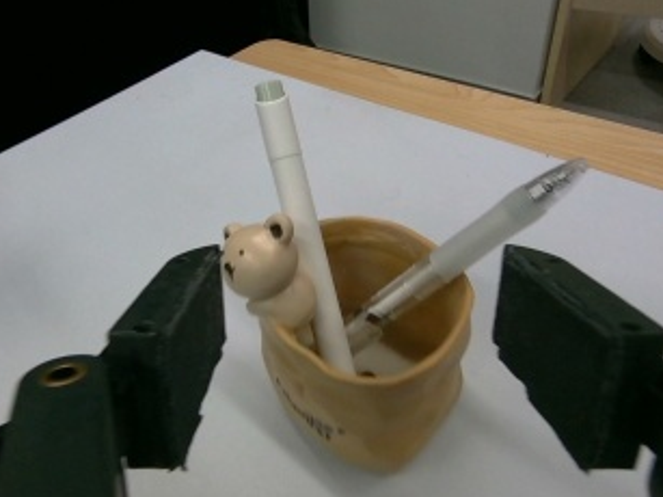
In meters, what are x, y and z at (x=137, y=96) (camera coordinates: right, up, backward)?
(-0.201, 0.158, -0.478)

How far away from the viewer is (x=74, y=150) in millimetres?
416

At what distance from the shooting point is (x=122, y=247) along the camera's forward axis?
31.3 centimetres

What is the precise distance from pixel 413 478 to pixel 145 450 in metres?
0.147

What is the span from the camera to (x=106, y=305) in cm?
27.8

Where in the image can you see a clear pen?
(465,247)

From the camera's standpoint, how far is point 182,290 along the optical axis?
0.082 m

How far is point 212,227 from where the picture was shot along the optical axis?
0.316 metres

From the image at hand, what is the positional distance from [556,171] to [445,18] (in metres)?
1.432

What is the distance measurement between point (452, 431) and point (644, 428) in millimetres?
140

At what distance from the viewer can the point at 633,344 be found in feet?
0.223

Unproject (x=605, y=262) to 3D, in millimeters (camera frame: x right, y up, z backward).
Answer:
(148, -8, -256)

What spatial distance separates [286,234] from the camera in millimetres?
148

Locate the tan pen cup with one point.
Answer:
(366, 361)

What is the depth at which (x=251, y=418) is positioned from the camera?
8.55 inches

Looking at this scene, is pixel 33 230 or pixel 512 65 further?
pixel 512 65

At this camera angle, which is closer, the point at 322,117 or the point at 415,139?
the point at 415,139

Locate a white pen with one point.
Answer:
(299, 219)

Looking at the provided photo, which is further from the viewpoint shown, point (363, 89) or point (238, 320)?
point (363, 89)

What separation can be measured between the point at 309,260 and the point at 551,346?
0.319 feet
